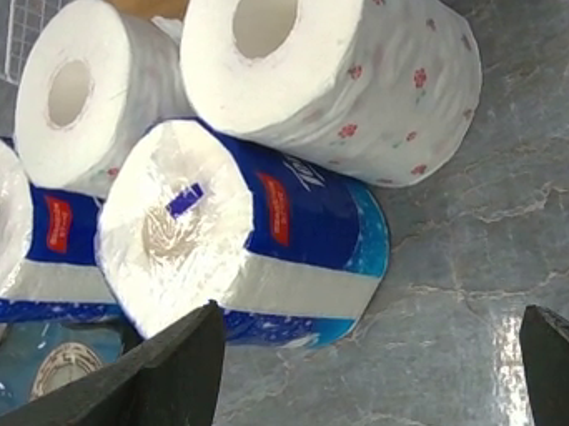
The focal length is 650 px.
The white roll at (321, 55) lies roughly 15 centimeters from the fingertips.
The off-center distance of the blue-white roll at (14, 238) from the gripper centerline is 21 centimeters to the left.
